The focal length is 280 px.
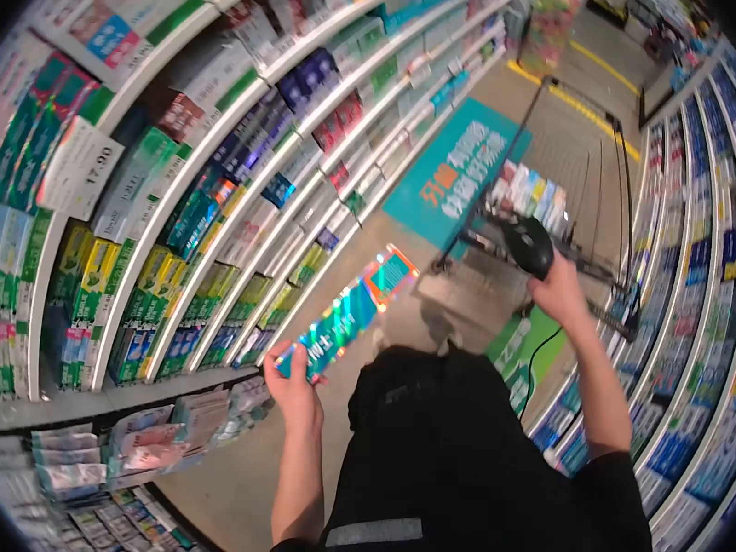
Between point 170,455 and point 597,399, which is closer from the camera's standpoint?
point 597,399

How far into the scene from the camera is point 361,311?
37.7 centimetres

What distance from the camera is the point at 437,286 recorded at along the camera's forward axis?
1.411 m

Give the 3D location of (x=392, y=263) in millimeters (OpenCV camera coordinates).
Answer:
(33, -16, 378)

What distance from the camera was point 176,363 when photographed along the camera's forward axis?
30.92 inches

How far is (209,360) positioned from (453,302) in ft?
3.874

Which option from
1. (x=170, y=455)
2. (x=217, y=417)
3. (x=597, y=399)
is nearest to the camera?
(x=597, y=399)

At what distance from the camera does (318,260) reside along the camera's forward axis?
4.290 ft

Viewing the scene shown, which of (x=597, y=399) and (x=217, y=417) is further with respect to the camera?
(x=217, y=417)

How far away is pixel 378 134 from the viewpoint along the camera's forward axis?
1.072 meters

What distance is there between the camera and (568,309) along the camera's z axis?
299 millimetres

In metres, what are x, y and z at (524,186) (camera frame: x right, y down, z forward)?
(0.575, -0.328, 0.886)

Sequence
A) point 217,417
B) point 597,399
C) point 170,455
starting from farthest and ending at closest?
1. point 217,417
2. point 170,455
3. point 597,399

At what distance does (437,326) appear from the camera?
1383 mm

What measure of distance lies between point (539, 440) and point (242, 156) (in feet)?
5.193

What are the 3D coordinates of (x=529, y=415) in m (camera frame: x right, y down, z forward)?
(0.821, 0.709, 1.138)

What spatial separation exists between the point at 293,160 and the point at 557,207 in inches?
36.79

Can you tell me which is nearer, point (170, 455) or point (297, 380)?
point (297, 380)

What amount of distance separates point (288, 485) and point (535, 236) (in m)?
0.488

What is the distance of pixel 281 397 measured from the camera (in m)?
0.338

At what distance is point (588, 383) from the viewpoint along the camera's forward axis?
0.271 meters

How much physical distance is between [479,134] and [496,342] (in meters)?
1.233

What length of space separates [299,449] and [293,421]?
0.144 ft
